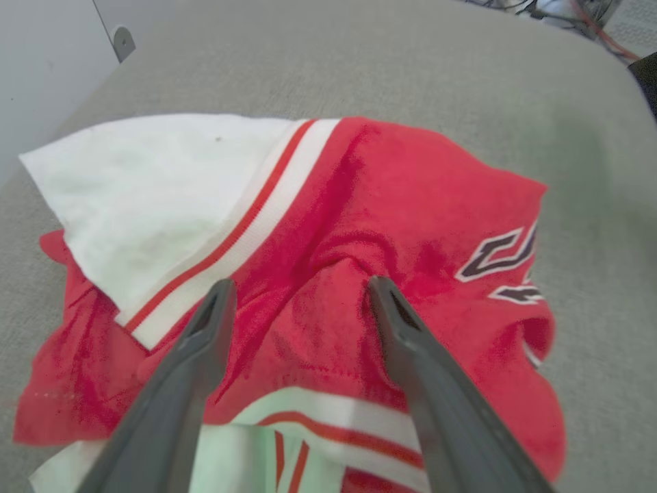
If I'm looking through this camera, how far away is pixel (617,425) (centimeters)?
I'd say 19.3 cm.
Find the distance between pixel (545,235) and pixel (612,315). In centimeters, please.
It comes to 6.5 cm.
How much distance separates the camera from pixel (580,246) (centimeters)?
Around 25.3 cm.
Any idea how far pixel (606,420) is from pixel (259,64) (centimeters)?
Straight line: 36.9 cm.
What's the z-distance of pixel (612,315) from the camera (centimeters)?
It's 22.9 cm away.
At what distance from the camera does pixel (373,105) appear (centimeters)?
It's 29.6 cm away.
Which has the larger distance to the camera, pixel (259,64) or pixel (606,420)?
It would be pixel (259,64).
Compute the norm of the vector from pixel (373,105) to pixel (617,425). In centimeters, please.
27.4 cm or so.
